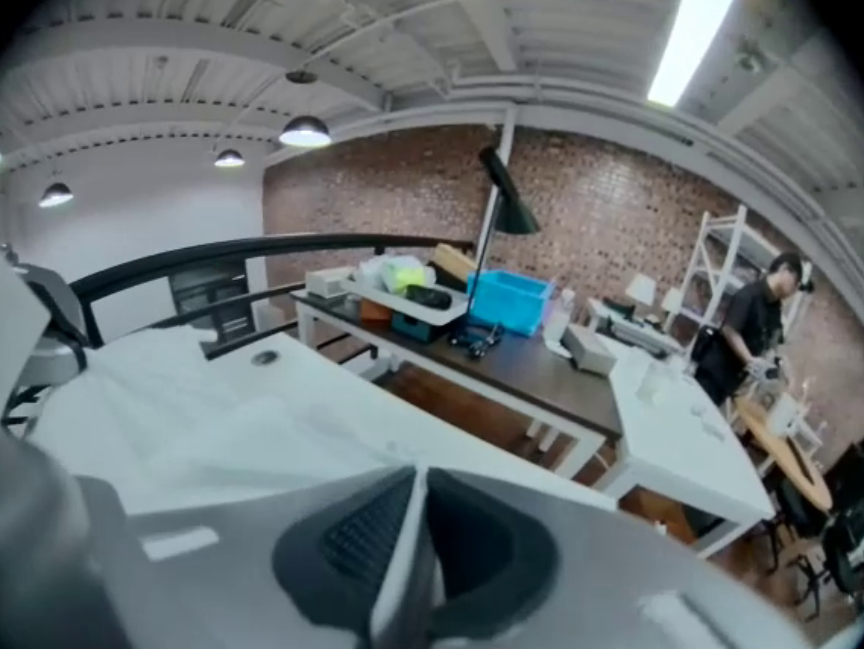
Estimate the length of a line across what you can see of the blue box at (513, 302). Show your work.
Actual size ≈ 26.2 cm
Edge pixels: (475, 293), (546, 310)
Size in the image = √((546 − 475)² + (310 − 293)²) = 73 px
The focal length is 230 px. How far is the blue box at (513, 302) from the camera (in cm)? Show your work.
Distance = focal length × actual size / size in the image = 230 × 26.2 / 73 = 82.5 cm
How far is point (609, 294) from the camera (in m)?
1.897
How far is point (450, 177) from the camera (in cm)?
227.2
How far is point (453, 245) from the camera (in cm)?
210.8
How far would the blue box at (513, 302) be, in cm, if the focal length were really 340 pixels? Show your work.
Distance = focal length × actual size / size in the image = 340 × 26.2 / 73 = 122.0 cm
